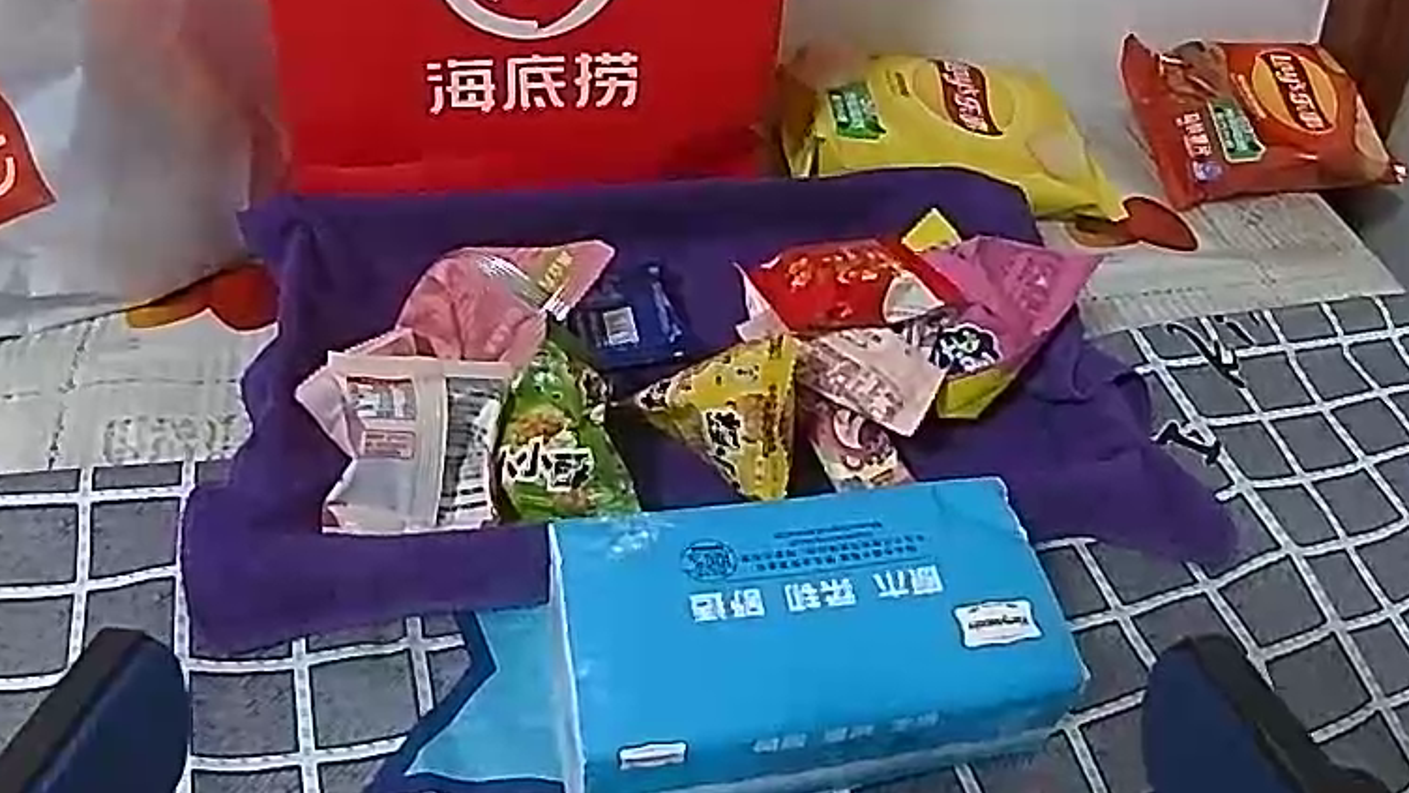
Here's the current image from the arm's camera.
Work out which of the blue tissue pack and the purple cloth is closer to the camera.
the blue tissue pack
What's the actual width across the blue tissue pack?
9.3 cm
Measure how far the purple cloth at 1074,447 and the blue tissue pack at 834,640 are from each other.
17.1 cm
